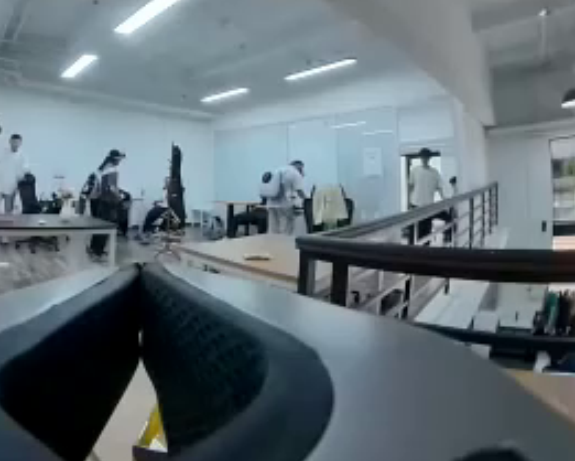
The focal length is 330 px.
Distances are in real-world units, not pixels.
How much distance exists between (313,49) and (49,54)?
15.483ft

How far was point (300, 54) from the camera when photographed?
5.604 metres

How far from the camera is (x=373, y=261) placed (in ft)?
3.730

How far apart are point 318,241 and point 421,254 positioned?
0.343m

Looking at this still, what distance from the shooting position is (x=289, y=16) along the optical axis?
4.315 metres

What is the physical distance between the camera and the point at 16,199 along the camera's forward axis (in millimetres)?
3754

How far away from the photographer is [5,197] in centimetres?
350.8

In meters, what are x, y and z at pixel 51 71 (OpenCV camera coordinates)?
(-3.757, -2.445, 4.061)

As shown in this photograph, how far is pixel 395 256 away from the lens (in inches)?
43.32

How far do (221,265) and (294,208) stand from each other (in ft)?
9.137

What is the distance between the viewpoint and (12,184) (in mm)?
3559

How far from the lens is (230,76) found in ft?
19.872

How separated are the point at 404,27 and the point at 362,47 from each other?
3.919 metres

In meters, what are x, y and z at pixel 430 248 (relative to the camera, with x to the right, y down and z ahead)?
(0.420, 0.065, 1.073)

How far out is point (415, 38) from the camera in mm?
2230

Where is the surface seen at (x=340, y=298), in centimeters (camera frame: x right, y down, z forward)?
(18.3, 23.4, 126.9)
